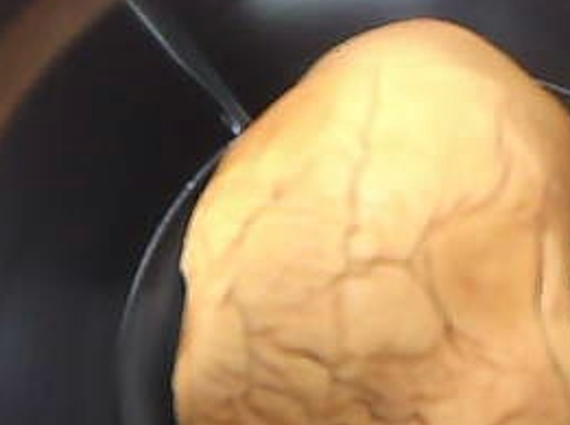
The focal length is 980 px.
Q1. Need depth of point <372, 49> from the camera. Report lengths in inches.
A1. ~4.0 inches

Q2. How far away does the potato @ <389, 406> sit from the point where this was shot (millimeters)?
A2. ~91 millimeters

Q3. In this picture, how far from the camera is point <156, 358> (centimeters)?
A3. ~16.7 centimeters

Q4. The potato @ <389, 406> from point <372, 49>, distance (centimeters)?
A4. ~3.7 centimeters

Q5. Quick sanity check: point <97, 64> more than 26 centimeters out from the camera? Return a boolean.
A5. false

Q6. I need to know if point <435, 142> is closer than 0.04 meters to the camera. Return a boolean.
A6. false

